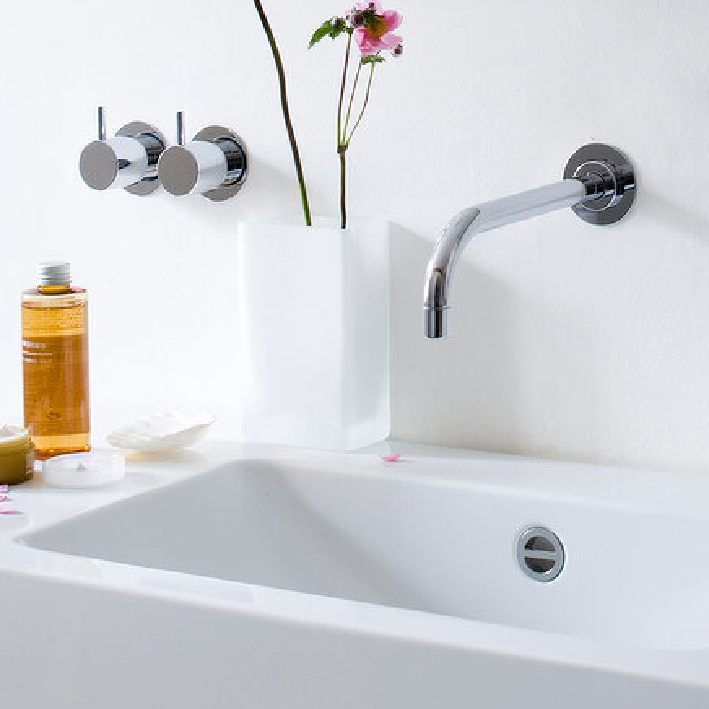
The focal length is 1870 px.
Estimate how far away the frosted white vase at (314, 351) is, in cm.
142.1
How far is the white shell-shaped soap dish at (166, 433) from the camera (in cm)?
140.3
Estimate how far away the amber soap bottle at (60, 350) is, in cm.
138.7
